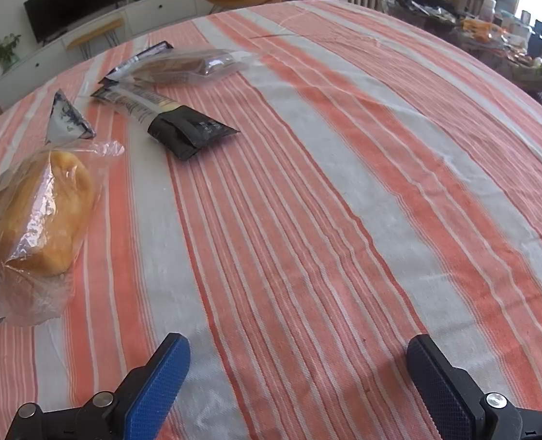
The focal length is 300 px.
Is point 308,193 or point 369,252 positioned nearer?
point 369,252

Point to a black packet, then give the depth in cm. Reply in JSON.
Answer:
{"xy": [189, 130], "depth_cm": 18.6}

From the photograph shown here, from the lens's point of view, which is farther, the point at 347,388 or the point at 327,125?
the point at 327,125

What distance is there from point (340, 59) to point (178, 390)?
1.007 ft

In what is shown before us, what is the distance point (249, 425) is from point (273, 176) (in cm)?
12.7

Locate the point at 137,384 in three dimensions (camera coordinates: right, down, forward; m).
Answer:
(-0.041, 0.047, 0.072)

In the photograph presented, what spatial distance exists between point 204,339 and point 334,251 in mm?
69

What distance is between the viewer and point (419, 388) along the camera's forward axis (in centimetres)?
8.5

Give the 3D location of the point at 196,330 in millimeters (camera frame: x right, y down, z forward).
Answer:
(-32, 45, 117)

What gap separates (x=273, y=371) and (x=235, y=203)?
88mm

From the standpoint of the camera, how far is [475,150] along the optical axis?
0.175m

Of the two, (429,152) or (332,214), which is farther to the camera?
(429,152)

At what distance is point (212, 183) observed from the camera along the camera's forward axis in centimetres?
16.9

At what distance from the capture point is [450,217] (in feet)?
0.464

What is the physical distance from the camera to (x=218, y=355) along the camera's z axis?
4.32 inches

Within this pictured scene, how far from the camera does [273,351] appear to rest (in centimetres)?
10.9

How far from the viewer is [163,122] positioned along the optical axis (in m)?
0.195

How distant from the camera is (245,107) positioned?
0.717 ft

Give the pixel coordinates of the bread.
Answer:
(32, 222)
